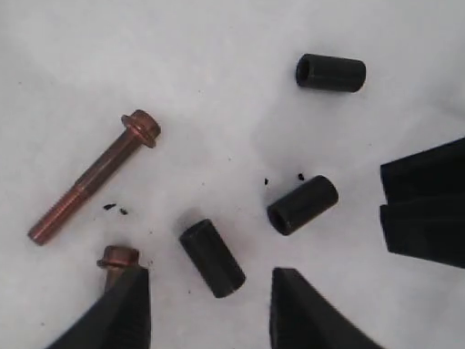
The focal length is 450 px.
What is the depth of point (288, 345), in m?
0.10
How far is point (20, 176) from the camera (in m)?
0.20
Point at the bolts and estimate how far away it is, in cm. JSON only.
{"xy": [97, 185], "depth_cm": 20.0}
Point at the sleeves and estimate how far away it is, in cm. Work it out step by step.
Location: (212, 258)
Endpoints: (191, 226), (233, 292)
Size in the image = √((233 - 191)² + (292 - 226)²) = 78 px
Actual size ≈ 3.6 cm
Depth = focal length × actual size / size in the image = 450 × 3.6 / 78 = 20.8 cm
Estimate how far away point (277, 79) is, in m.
0.25
